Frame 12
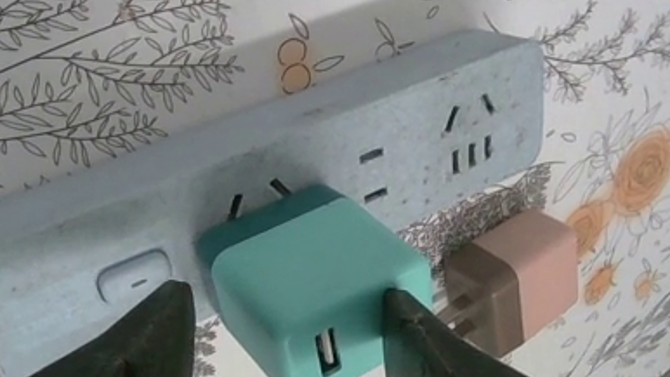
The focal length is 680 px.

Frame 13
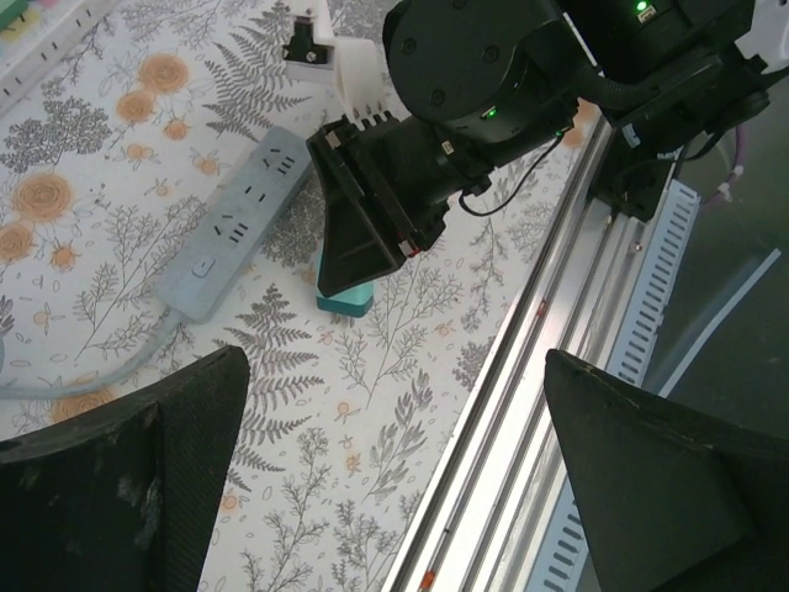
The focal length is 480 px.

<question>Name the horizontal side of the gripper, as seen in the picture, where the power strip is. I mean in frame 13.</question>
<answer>left</answer>
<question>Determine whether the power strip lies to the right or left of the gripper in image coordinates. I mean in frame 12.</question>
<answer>left</answer>
